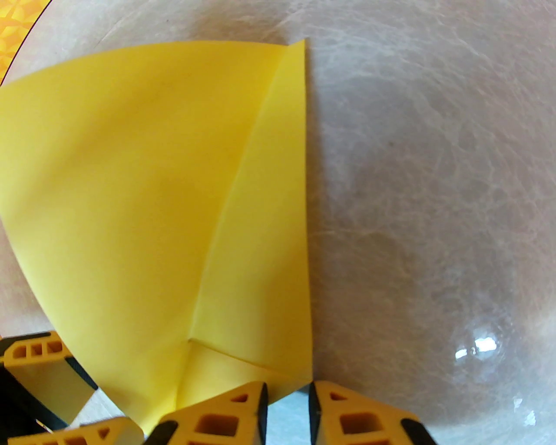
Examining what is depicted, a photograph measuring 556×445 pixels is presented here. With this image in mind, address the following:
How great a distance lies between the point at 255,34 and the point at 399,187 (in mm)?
69

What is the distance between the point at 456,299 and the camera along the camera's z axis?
0.231 feet

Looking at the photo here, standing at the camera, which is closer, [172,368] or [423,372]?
[423,372]

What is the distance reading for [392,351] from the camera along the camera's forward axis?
7.9 centimetres

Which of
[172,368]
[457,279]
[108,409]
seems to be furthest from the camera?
[108,409]

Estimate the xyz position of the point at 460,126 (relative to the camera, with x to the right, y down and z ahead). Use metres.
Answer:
(0.049, -0.031, 0.063)

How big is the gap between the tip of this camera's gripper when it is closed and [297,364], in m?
0.008

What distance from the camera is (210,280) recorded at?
9.8 cm

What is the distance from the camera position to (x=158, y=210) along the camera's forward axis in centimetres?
9.1

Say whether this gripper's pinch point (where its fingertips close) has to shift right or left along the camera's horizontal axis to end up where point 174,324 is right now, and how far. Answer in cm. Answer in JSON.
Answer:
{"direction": "left", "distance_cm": 4.4}

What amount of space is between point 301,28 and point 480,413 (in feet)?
0.477

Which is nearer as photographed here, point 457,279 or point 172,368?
point 457,279

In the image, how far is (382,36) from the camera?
2.59 inches

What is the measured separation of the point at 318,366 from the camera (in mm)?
89

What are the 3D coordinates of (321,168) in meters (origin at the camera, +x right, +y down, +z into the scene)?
(0.011, -0.020, 0.079)

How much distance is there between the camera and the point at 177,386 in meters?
0.116

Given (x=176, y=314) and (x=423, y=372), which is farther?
(x=176, y=314)

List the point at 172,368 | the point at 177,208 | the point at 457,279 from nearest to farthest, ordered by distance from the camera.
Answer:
the point at 457,279, the point at 177,208, the point at 172,368

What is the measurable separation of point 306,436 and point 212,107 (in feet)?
0.407

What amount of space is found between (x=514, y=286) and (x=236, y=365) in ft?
0.318

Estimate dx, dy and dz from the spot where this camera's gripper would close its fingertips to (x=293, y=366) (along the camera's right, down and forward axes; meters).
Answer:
(0.002, -0.007, 0.000)

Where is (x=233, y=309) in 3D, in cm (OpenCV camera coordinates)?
(-1.6, 2.3, 9.5)

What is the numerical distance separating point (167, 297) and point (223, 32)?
100mm

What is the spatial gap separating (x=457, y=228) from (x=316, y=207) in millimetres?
40

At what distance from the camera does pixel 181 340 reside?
10.7 cm

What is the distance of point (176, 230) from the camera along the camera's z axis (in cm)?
9.3

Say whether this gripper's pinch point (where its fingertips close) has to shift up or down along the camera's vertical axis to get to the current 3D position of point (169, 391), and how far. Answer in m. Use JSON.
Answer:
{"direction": "down", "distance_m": 0.023}
